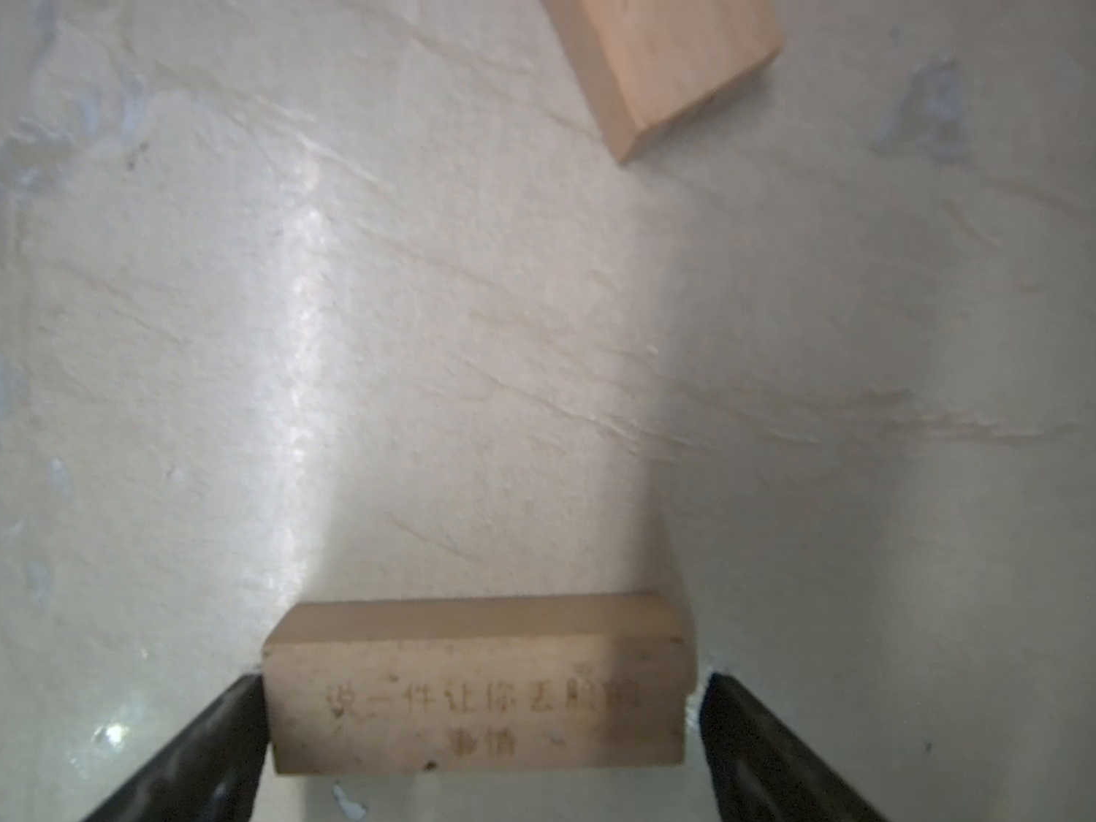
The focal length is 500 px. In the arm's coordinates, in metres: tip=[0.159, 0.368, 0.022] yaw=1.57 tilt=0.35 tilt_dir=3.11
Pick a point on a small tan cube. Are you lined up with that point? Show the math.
Small tan cube: at (657, 56)
Where the gripper would land: (481, 713)
Gap right in the picture ≈ 0.027 m
Gap up in the picture ≈ 0.104 m
Picture right, in the arm's axes = (cos(yaw), sin(yaw)) = (cos(1.57), sin(1.57)) = (0.001, 1.000)
Picture up, in the arm's axes = (-sin(yaw), cos(yaw)) = (-1.000, 0.001)
Move = gap right × picture right + gap up × picture up = 0.027 × (0.001, 1.000) + 0.104 × (-1.000, 0.001) = (-0.104, 0.027) m
New position = tip + move = (0.159, 0.368) + (-0.104, 0.027) = (0.055, 0.395) m
Distance to move = √((-0.104)² + 0.027²) = 0.107 m
Lined up (within 0.02 m)? 0.107 ≥ 0.02, so no
